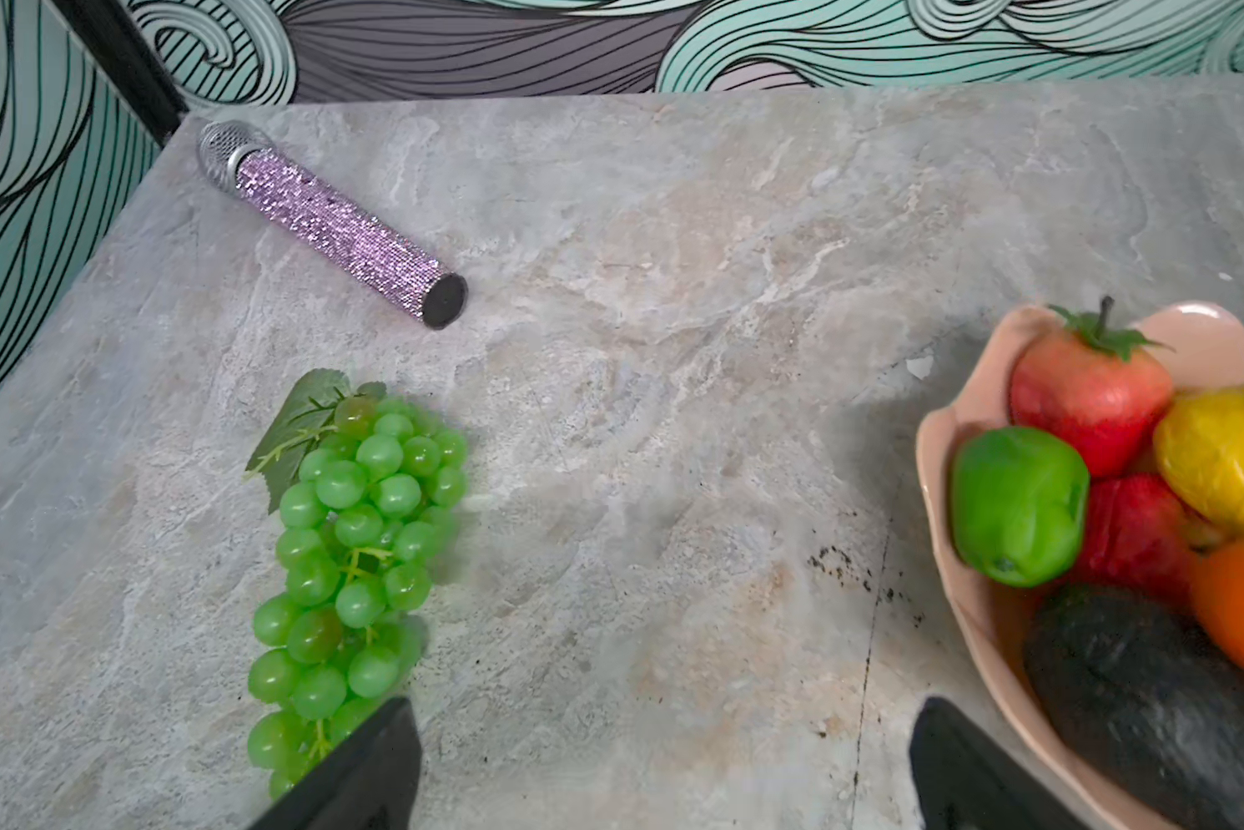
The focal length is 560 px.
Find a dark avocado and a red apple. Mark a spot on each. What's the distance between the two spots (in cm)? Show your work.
Dark avocado: pixel (1150, 703), depth ≈ 17.0 cm
Red apple: pixel (1089, 387), depth ≈ 23.7 cm
Difference in the image plane ≈ 9.6 cm
Depth difference = 23.7 − 17.0 = 6.7 cm
Total distance = √(difference in the image plane² + depth difference²) = √(9.6² + 6.7²) = 11.7 cm
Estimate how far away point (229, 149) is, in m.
0.387
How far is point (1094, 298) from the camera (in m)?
0.381
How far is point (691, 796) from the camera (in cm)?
22.8
